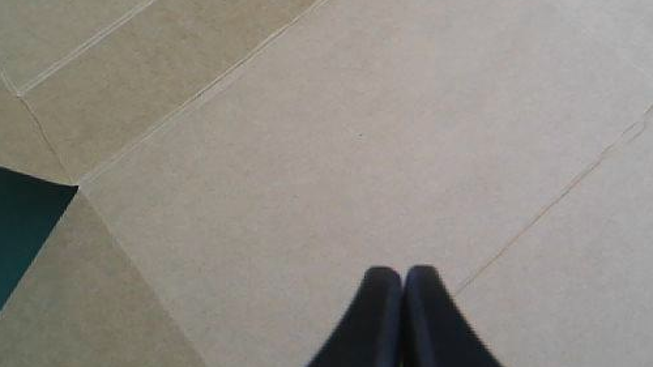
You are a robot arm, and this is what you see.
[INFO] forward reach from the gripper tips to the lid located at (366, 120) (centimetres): 24.3
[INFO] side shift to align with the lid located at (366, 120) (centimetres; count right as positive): -1.7
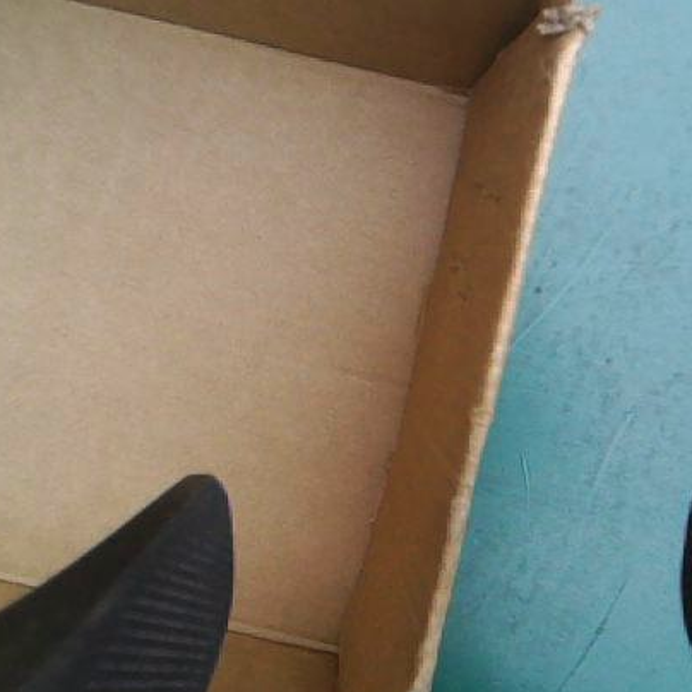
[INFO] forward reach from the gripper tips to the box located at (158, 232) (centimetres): 15.1
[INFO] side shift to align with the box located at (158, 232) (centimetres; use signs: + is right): -9.1
